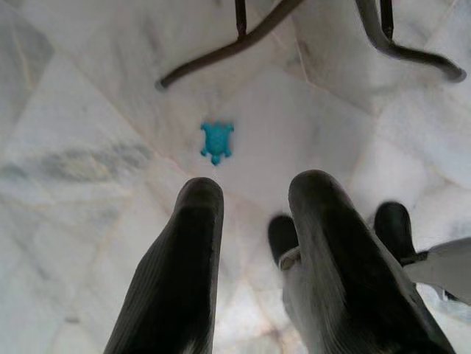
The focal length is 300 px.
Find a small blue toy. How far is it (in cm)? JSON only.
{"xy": [217, 140], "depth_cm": 64.1}
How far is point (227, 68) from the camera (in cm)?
65.1
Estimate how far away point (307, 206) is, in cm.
8.7
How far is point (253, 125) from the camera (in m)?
0.647
